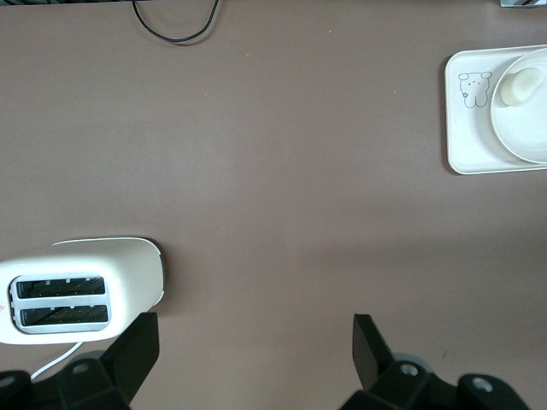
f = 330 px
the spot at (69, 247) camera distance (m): 0.561
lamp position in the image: not in frame
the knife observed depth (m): knife not visible
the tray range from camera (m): 0.609
